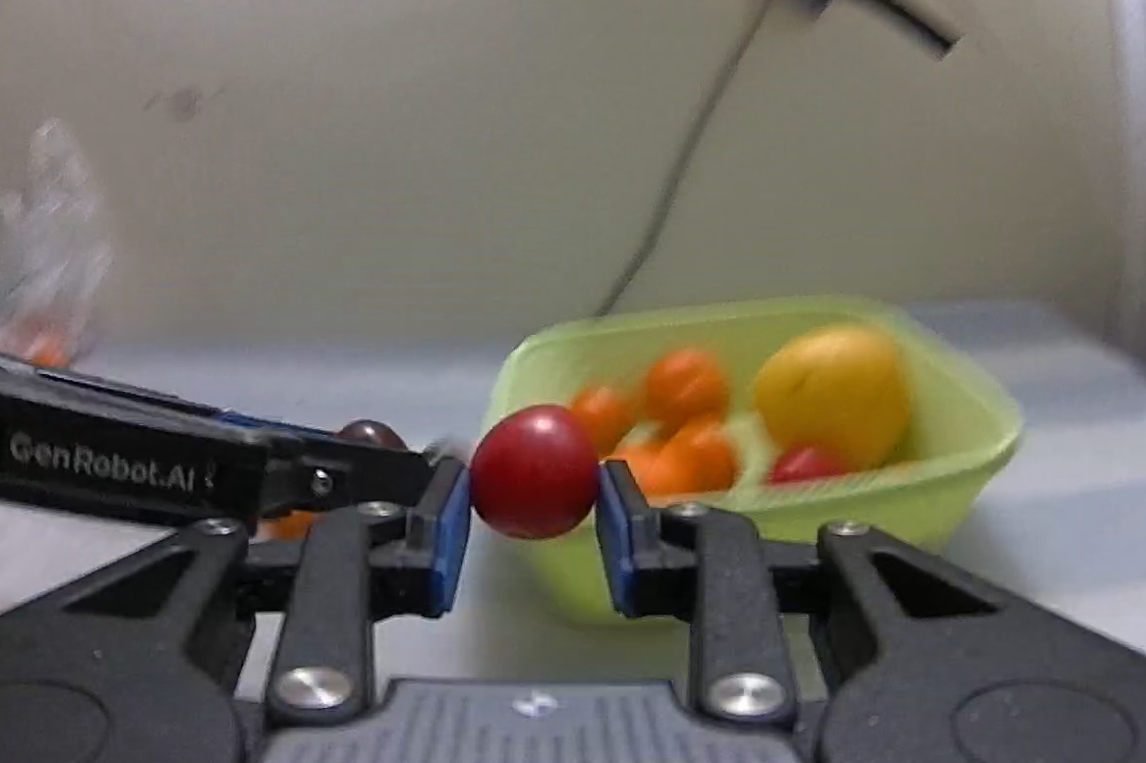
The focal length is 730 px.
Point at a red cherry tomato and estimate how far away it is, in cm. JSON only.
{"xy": [535, 470], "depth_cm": 13.1}
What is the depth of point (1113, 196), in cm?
42.4
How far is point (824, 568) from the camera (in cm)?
8.3
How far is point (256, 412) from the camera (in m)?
0.447
